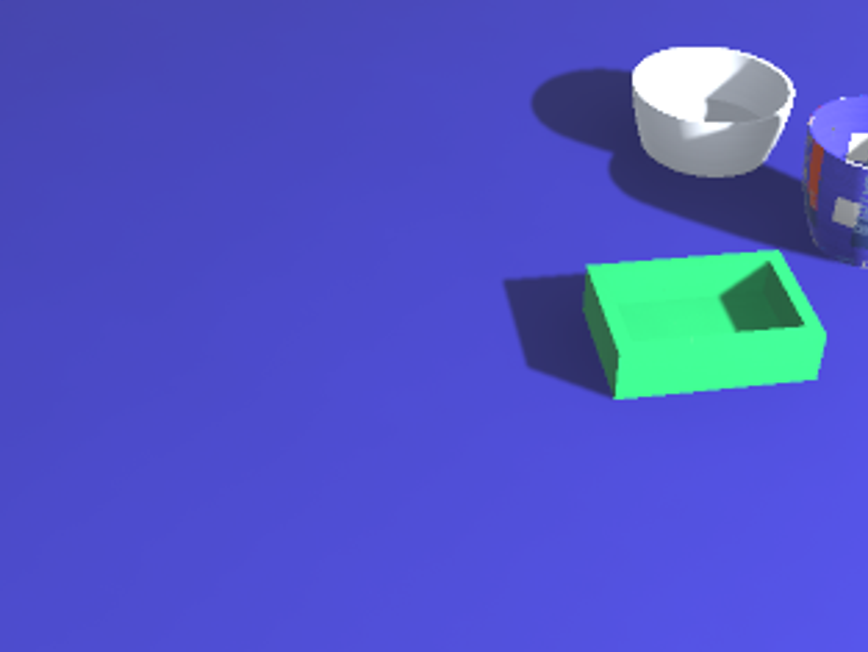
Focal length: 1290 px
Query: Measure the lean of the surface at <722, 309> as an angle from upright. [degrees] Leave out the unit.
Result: 88
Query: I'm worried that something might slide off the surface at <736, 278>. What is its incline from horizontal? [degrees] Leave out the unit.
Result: 88
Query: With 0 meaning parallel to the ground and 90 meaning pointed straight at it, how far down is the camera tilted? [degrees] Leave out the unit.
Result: 39
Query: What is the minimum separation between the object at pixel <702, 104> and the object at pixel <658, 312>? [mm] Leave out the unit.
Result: 80
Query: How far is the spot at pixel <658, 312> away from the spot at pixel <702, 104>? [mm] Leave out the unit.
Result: 164
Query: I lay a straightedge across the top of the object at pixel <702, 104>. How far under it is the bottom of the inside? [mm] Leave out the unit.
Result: 24
